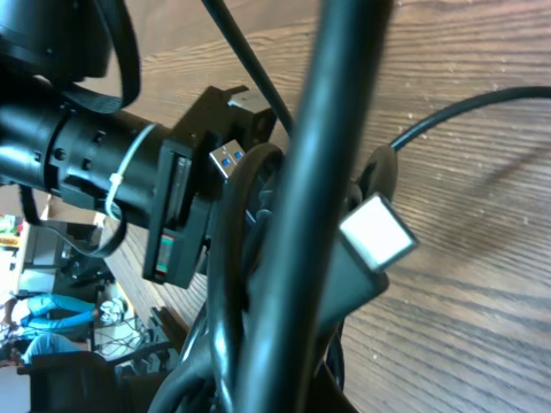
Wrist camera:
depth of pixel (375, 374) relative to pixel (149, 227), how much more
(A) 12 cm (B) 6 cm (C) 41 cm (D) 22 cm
B
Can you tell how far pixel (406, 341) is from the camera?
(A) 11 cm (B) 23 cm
B
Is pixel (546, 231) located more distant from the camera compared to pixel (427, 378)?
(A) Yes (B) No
B
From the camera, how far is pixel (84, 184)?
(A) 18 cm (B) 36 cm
A
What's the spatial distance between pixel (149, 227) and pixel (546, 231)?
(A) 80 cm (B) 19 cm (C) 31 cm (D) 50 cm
B
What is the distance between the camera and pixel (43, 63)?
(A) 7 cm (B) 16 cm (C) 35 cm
B
